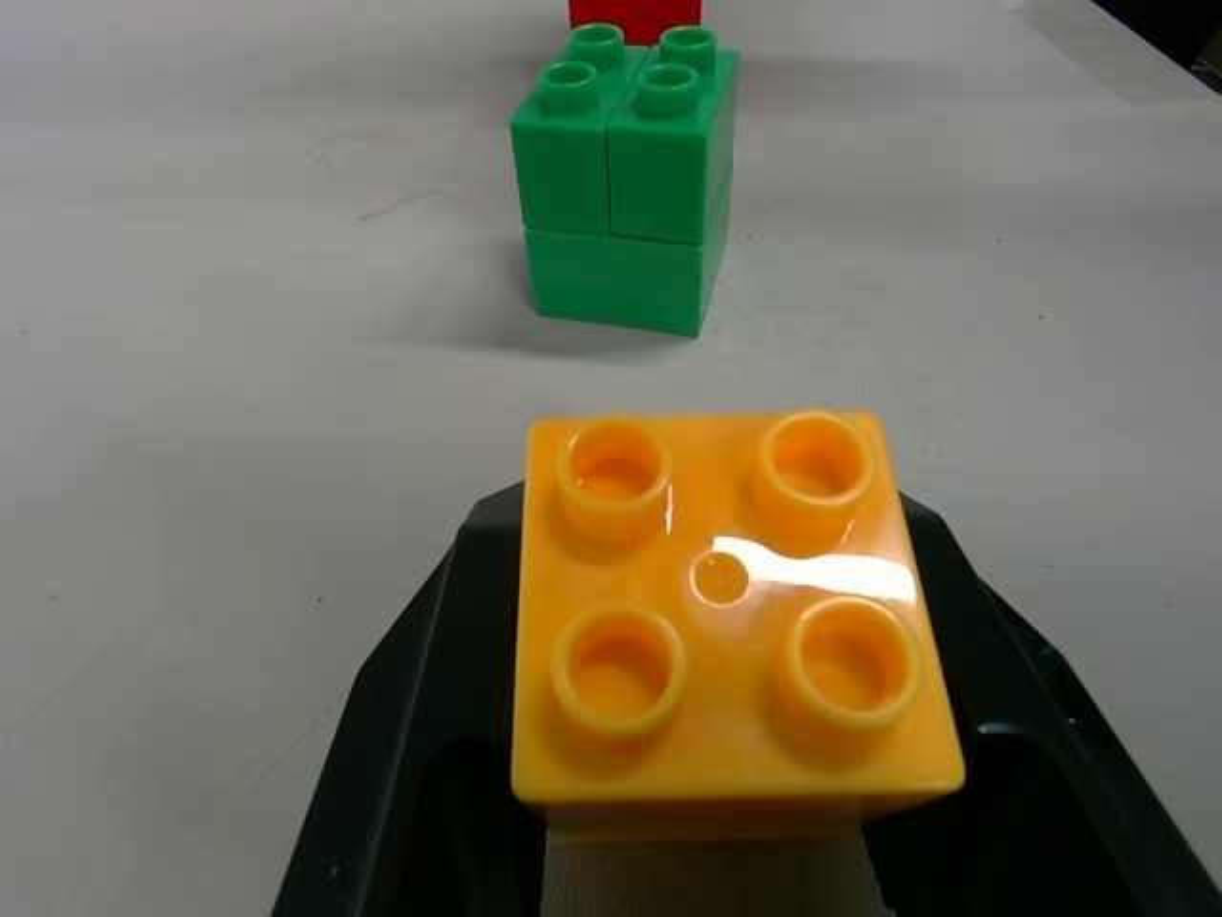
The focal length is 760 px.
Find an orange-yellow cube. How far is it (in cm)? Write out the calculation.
Location: (732, 673)
Edge pixels: (517, 631), (926, 620)
Apparent size = √((926 − 517)² + (631 − 620)²) = 409 px
Actual size ≈ 3.4 cm
Distance from the camera = focal length × actual size / apparent size = 760 × 3.4 / 409 = 6.3 cm
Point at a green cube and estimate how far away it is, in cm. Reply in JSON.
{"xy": [558, 128], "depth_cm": 13.0}
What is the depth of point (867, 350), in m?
0.150
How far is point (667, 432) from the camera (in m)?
0.070
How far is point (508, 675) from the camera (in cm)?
6.3
